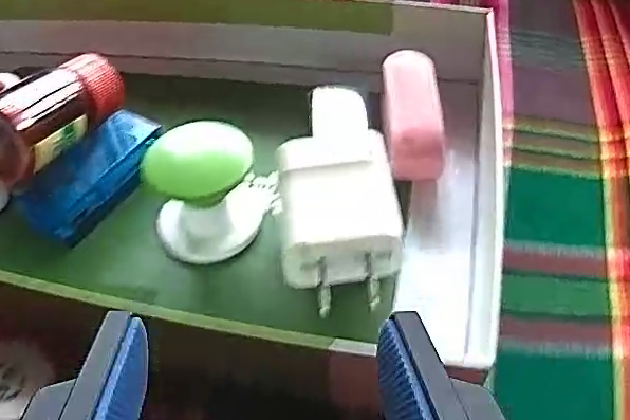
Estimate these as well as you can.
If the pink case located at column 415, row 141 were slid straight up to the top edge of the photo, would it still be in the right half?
yes
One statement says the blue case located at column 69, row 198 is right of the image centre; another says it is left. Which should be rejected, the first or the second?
the first
